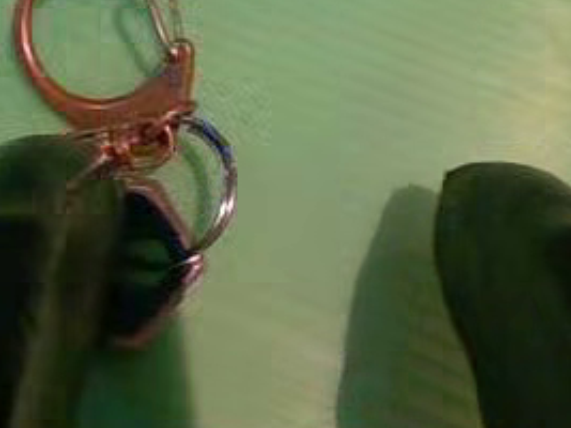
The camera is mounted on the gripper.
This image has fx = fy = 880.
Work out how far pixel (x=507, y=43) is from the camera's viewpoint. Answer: 12.9 cm
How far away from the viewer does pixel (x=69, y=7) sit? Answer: 12.0 cm
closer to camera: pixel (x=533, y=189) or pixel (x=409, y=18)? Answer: pixel (x=533, y=189)
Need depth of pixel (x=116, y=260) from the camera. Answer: 10.7 cm
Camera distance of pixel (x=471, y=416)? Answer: 10.6 cm
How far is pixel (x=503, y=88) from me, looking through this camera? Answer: 12.5 cm
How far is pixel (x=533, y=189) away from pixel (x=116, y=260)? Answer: 5.0 cm
